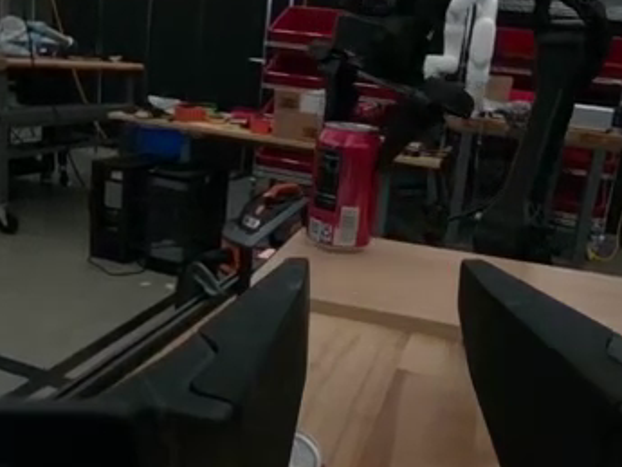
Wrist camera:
Prompt: How long is the red can at (341, 208) in m?
Response: 0.122 m

Prompt: What's the grasp width for the red can at (341, 208) in m?
Response: 0.062 m

